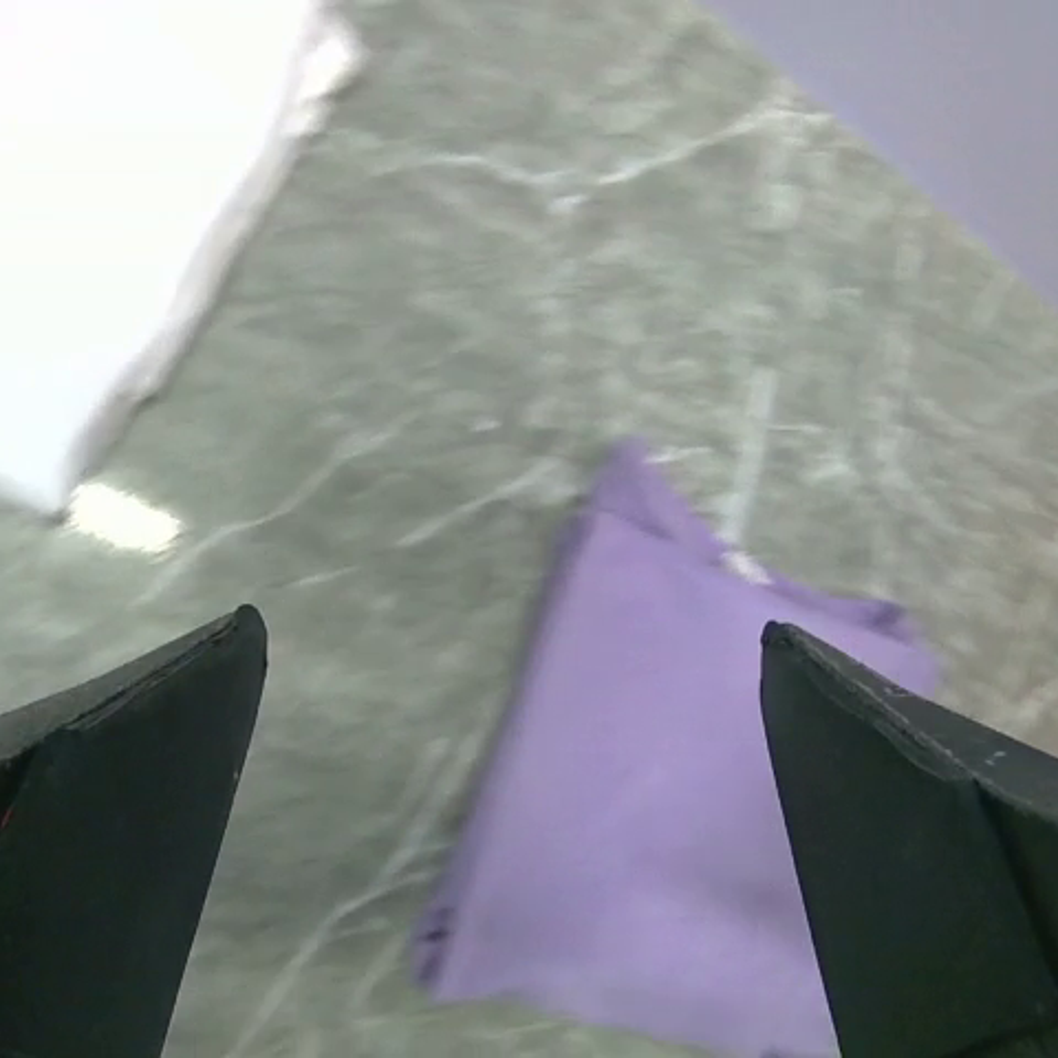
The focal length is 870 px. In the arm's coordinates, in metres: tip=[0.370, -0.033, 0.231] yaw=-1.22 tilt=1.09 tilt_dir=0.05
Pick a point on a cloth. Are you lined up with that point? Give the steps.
Cloth: at (65, 164)
Going straight down, the gripper lands at: (263, 642)
Error right in the image ≈ -0.080 m
Error up in the image ≈ 0.161 m
Image right, in the arm's axes = (cos(yaw), sin(yaw)) = (cos(-1.22), sin(-1.22)) = (0.344, -0.939)
Image up, in the arm's axes = (-sin(yaw), cos(yaw)) = (0.939, 0.344)
Move = error right * image right + error up * image up = -0.080 * (0.344, -0.939) + 0.161 * (0.939, 0.344) = (0.124, 0.131) m
Goal = tip + move = (0.370, -0.033) + (0.124, 0.131) = (0.494, 0.098) m
Length of the move = sqrt(0.124^2 + 0.131^2) = 0.180 m
Lined up (within 0.02 m)? 0.180 >= 0.02, so no
